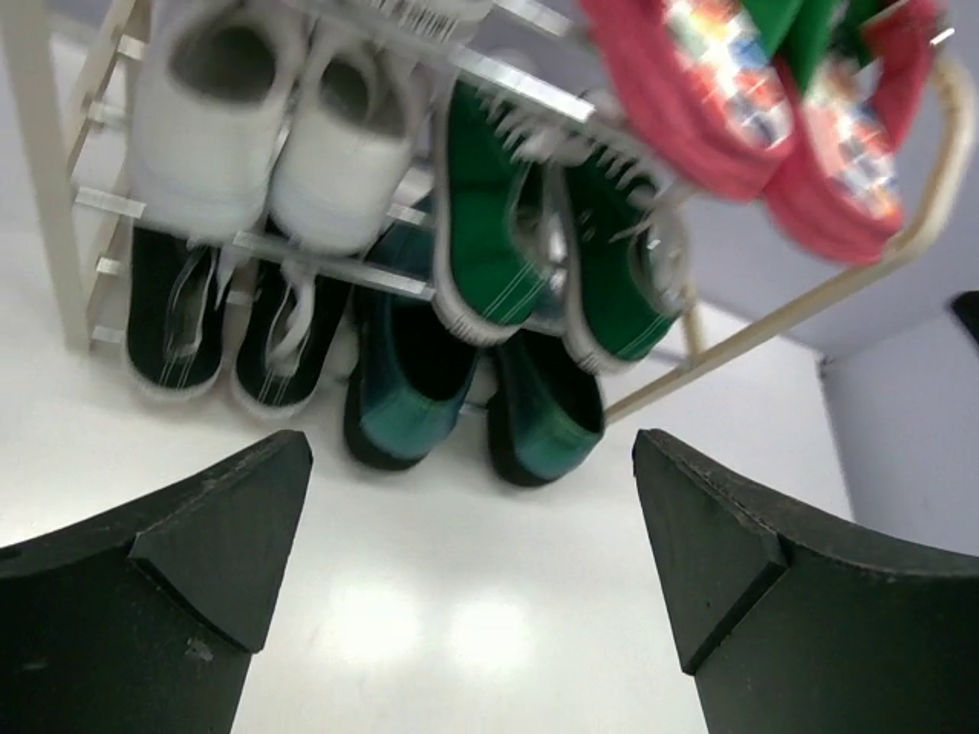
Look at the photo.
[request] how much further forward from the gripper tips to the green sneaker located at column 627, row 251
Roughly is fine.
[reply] 23 centimetres
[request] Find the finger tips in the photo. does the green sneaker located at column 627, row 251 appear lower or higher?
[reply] higher
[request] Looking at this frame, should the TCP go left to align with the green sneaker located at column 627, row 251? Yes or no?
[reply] no
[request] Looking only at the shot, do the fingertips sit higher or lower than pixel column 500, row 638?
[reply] higher
